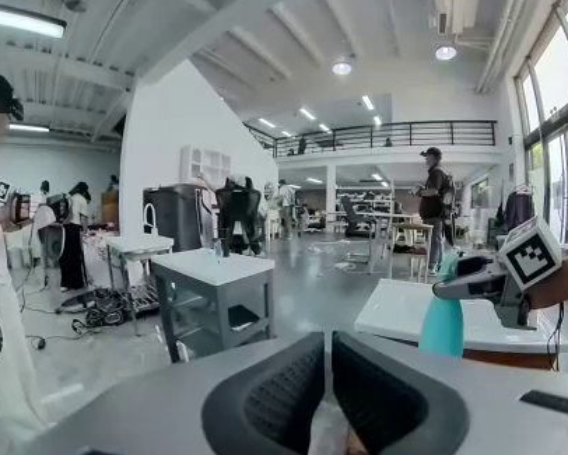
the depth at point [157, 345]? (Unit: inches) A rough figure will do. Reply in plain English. In camera coordinates, point [157, 345] has a depth of 66 inches.
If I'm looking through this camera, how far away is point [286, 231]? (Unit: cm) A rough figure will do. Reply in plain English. The distance between the lens and point [286, 231] is 658 centimeters.
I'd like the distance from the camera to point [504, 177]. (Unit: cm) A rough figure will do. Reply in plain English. Point [504, 177] appears at a camera distance of 380 centimeters.
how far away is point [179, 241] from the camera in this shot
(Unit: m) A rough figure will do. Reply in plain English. The z-distance from the camera to point [179, 241] is 2.65 meters.
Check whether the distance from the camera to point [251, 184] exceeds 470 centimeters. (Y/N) N.
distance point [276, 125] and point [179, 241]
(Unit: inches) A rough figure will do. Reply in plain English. In the real scene, point [276, 125] and point [179, 241] are separated by 302 inches, point to point.
